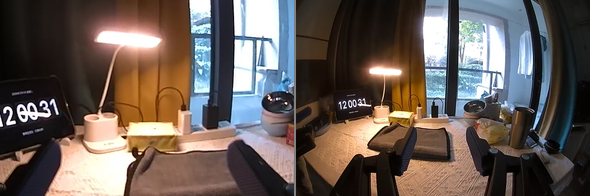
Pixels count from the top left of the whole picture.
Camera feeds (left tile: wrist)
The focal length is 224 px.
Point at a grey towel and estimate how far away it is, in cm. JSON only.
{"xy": [180, 180], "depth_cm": 39.2}
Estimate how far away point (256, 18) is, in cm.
219.0
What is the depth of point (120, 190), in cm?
37.3
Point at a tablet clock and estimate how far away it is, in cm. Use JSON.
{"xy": [25, 115], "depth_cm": 50.5}
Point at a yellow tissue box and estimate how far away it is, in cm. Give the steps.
Pixel: (151, 136)
Opposite edges: (126, 136), (177, 136)
Apparent span = 177 - 126 = 51 px
Real span ≈ 12.2 cm
Depth = focal length · real span / apparent span = 224 · 12.2 / 51 = 53.6 cm
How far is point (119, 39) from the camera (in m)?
0.462
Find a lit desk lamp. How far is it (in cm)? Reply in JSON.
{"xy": [105, 138], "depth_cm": 57.0}
